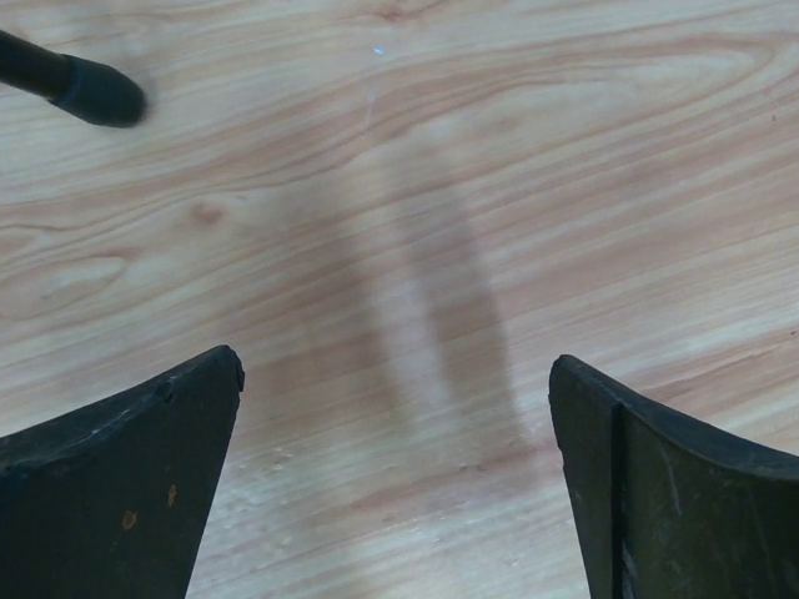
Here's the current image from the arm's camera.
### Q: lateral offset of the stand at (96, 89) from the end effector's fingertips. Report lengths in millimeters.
left 88mm

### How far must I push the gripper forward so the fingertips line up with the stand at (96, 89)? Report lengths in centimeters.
6.5cm

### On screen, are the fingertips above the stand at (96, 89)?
no

